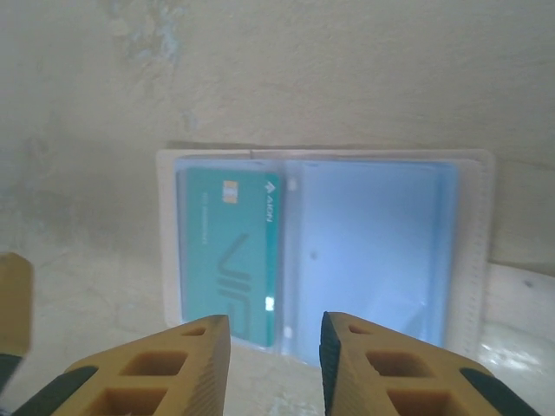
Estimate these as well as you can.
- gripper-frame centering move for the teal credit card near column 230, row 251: left 1.0 in; down 1.1 in
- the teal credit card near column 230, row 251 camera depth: 7.0 in
